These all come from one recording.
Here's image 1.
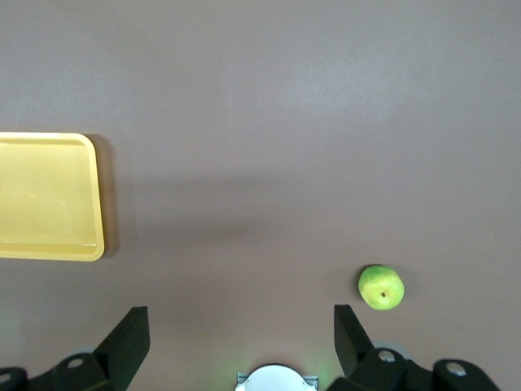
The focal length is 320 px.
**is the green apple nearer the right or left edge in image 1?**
right

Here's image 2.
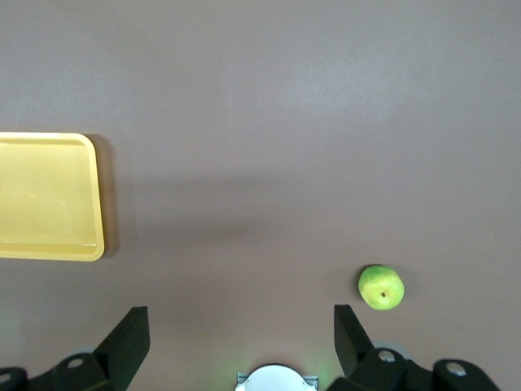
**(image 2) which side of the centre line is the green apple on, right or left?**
right

